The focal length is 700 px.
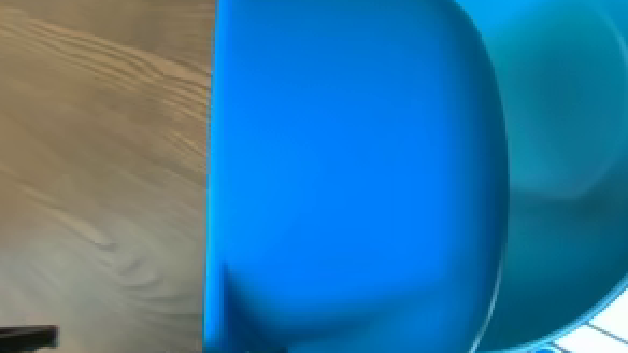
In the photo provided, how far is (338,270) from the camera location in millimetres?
99

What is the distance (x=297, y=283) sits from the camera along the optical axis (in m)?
0.097

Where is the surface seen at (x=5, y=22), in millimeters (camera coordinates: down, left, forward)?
(-155, 311, 664)

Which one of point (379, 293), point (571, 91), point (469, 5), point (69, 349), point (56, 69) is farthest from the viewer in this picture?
point (69, 349)

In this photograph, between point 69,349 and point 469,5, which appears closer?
point 469,5

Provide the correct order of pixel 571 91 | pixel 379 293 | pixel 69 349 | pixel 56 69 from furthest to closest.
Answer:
1. pixel 69 349
2. pixel 56 69
3. pixel 571 91
4. pixel 379 293

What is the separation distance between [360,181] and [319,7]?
1.15 inches

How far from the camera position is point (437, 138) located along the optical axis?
4.05 inches

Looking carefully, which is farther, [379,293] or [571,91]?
[571,91]

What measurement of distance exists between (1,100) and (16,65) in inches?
2.14

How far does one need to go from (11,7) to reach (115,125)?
220mm

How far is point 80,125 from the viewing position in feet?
1.902

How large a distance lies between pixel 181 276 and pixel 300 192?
1.380 ft

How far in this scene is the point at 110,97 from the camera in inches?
21.31

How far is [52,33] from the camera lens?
0.597 metres

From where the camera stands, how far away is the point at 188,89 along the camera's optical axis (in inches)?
18.53

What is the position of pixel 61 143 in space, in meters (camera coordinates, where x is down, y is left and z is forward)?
(-0.030, 0.229, 0.608)

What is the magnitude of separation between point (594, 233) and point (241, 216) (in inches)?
7.30

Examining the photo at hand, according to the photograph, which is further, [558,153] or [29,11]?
[29,11]

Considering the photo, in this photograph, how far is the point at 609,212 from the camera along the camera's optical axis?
0.247m

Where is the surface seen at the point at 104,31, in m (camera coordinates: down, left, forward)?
(-0.116, 0.168, 0.539)

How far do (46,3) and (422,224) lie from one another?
0.586 metres

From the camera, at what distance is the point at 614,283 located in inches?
7.70
